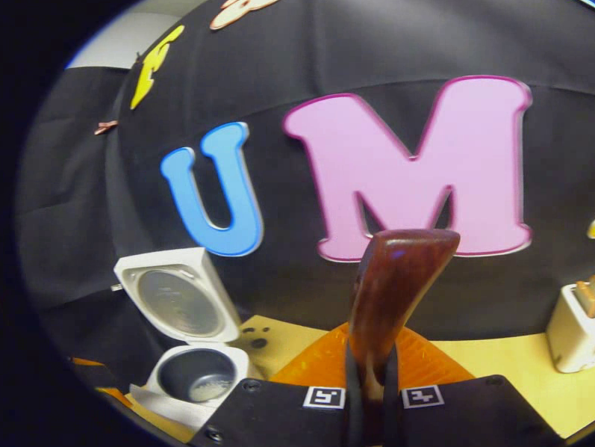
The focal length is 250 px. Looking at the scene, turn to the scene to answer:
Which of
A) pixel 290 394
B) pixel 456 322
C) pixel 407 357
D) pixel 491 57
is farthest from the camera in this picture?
pixel 456 322

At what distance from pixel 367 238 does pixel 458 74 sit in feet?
1.066

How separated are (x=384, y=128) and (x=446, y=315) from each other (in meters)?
0.437

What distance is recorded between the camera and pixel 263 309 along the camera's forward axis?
2.332 feet

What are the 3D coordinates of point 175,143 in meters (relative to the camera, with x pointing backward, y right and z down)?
(-0.471, -0.294, -0.195)

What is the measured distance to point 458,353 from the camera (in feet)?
1.292

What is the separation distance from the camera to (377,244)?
0.253 feet

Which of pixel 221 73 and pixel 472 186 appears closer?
pixel 472 186

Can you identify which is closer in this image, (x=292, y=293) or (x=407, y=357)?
(x=407, y=357)

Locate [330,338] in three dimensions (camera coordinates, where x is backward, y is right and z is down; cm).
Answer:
(-11.7, 1.4, 7.1)

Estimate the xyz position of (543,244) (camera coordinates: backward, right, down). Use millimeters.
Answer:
(-237, 400, 44)

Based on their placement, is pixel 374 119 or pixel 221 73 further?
pixel 221 73

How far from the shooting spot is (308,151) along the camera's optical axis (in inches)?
14.06

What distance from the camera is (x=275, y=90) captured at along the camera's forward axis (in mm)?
352

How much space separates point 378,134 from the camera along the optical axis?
29.7cm

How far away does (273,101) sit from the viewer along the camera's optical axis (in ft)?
1.176

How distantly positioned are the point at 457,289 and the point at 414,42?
49.2 cm

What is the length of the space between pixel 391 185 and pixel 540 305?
456mm

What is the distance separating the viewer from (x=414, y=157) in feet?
0.937

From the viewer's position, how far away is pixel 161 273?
1.252 ft

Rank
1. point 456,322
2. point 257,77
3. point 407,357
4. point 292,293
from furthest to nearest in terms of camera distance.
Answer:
1. point 292,293
2. point 456,322
3. point 257,77
4. point 407,357

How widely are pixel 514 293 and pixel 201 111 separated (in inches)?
29.74

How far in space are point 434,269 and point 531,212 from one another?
1.123 ft
